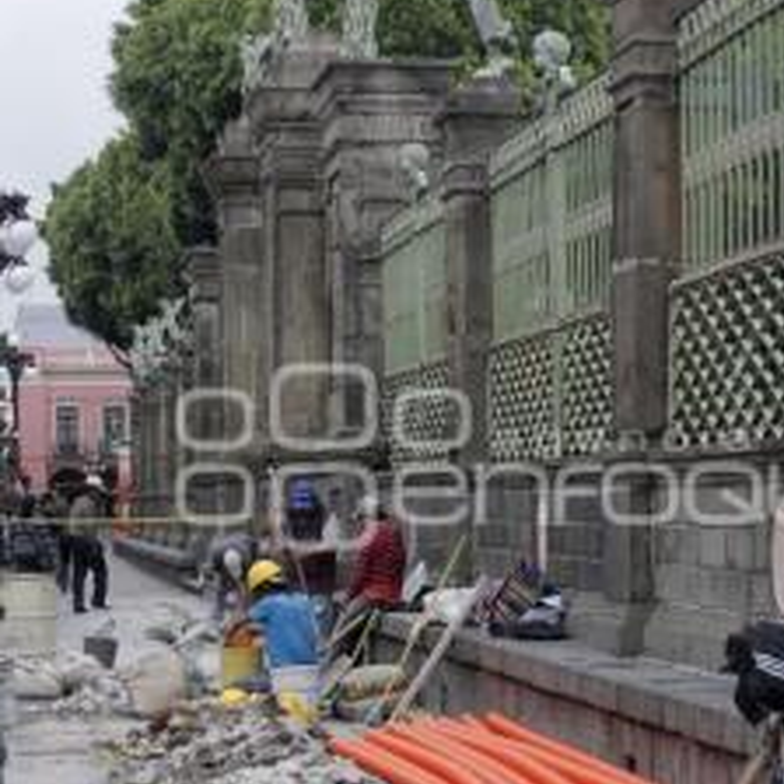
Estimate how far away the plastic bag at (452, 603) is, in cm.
1565.6
